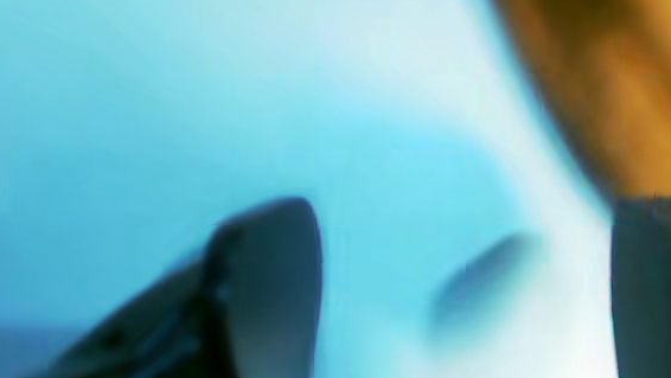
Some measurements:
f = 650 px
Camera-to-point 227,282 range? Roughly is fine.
around 3 in
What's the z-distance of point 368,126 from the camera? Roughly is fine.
around 5 in
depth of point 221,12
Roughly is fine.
around 5 in
